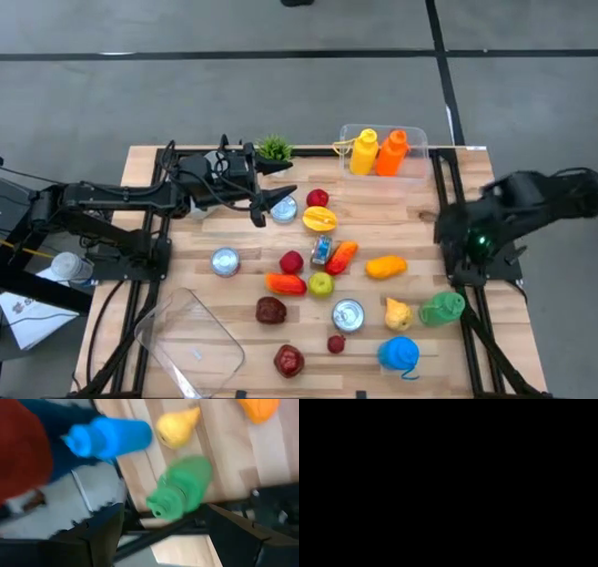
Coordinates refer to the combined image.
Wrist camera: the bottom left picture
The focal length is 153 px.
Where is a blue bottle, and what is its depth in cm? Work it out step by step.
Pixel: (110, 436)
Edges: (105, 460), (108, 417)
Size in pixels = √((108 − 105)² + (460 − 417)²) = 43 px
Real size ≈ 7.3 cm
Distance = focal length × real size ÷ size in pixels = 153 × 7.3 ÷ 43 = 26.0 cm
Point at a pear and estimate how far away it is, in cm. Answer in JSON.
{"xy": [177, 428], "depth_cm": 27.0}
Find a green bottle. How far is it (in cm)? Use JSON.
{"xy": [182, 490], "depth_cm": 19.1}
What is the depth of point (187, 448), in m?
0.336
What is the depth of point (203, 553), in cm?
39.9
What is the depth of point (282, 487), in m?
0.261
